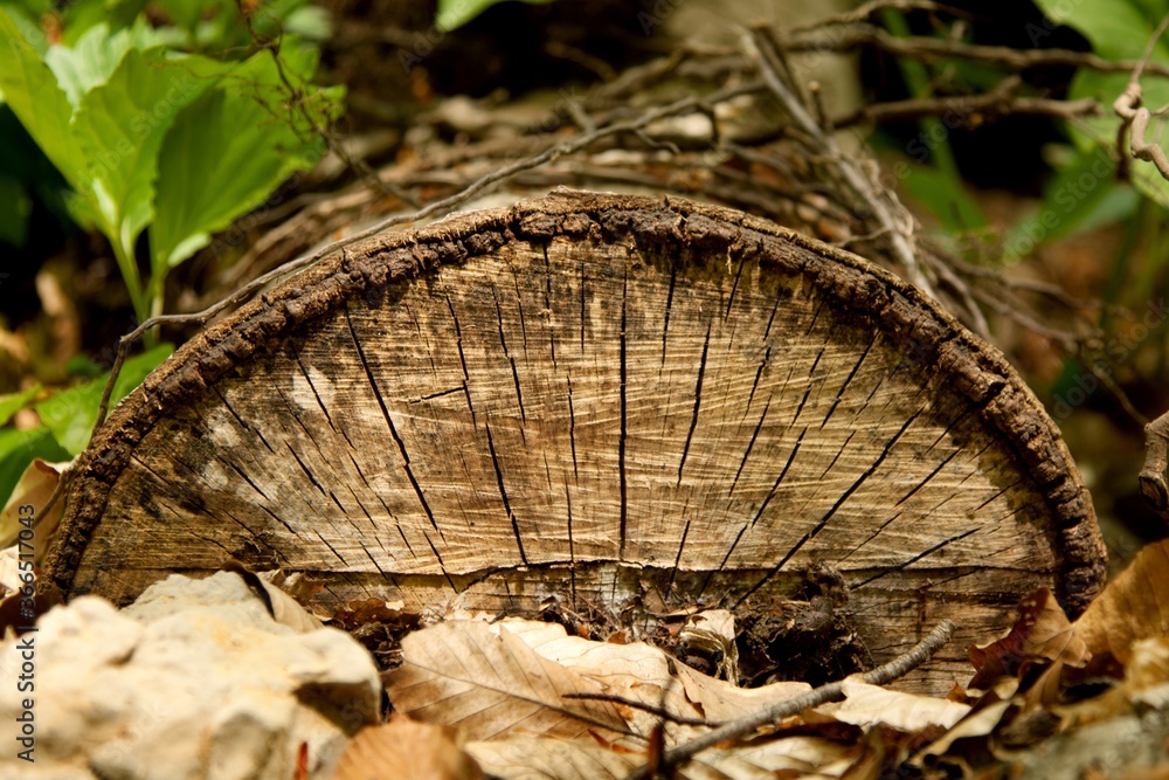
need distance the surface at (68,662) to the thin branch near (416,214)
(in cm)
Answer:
approx. 14.4cm
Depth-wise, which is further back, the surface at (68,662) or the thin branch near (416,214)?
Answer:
the thin branch near (416,214)
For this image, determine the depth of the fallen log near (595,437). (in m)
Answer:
approx. 0.305m
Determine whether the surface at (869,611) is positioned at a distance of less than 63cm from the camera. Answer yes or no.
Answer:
yes
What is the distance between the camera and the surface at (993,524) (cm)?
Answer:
approx. 31.1cm
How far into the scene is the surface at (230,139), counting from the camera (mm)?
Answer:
approx. 408mm
